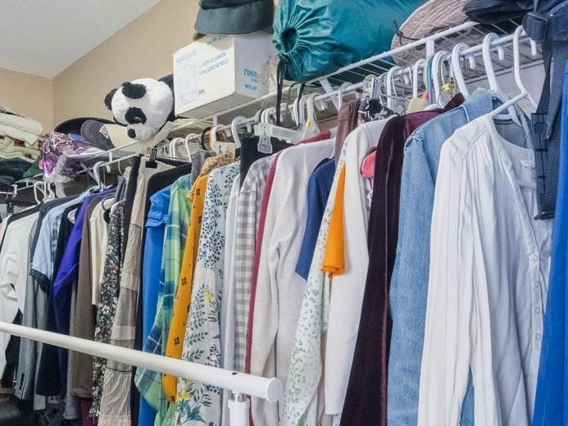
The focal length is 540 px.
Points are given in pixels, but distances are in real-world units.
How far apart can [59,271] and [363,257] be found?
117 cm

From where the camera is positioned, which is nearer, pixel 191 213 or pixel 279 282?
pixel 279 282

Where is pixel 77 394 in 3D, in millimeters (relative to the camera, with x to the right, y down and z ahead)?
(-615, 539, 1514)

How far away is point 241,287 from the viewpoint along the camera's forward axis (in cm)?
113

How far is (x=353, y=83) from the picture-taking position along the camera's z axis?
1.41 meters

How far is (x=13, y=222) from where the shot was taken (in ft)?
6.84

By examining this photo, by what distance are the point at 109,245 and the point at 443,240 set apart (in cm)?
98

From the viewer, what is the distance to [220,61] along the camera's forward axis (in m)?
1.57

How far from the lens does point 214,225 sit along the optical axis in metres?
1.22

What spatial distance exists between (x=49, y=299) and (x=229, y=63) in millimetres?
989

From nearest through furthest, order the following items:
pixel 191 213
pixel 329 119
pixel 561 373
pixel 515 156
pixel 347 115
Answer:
1. pixel 561 373
2. pixel 515 156
3. pixel 347 115
4. pixel 191 213
5. pixel 329 119

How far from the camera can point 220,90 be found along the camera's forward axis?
5.12 feet

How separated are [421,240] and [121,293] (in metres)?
0.85

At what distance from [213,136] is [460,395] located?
1.18m

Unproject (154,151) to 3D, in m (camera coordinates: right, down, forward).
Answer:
(-0.46, -0.21, 1.89)

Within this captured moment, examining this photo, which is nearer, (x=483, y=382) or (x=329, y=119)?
(x=483, y=382)

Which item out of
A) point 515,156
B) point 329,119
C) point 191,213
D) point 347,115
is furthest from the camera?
point 329,119

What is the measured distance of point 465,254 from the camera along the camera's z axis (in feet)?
2.56

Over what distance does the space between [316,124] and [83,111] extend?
6.42 feet

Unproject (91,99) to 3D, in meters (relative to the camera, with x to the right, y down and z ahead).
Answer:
(-1.09, -0.63, 2.98)

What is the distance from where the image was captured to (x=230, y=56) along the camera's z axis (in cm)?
154

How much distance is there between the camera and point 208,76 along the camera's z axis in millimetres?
1598
